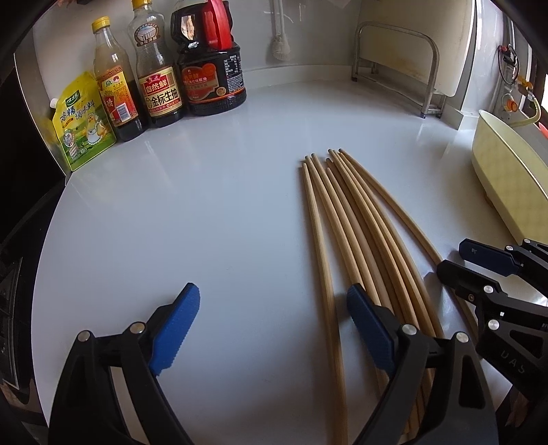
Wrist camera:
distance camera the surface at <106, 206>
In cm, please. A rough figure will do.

~18 cm

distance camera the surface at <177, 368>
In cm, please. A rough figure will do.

~10 cm

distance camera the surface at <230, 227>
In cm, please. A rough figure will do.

~16 cm

